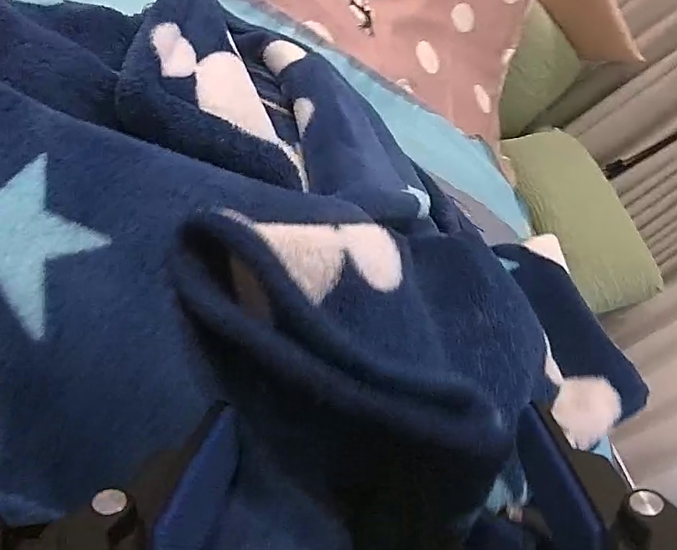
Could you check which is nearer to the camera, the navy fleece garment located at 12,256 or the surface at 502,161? The navy fleece garment located at 12,256
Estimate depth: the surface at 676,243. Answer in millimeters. 1074 millimeters
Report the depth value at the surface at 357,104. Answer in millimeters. 287 millimeters
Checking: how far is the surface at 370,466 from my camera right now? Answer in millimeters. 112 millimeters
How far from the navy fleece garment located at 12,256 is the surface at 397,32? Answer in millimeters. 830 millimeters
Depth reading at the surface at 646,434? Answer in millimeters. 1067 millimeters
